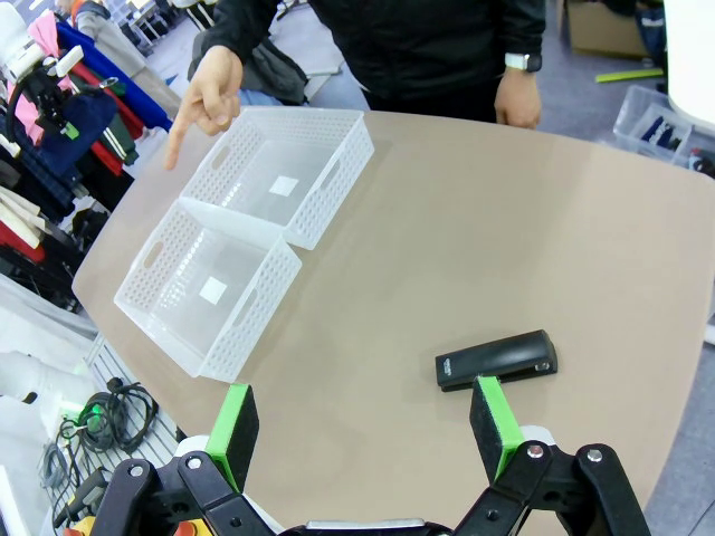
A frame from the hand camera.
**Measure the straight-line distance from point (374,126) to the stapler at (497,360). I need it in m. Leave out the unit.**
0.445

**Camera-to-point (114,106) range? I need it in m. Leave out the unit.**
0.631

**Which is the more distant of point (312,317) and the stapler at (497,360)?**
point (312,317)

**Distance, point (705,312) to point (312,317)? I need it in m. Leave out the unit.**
0.468

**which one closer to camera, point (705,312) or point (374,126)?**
point (705,312)

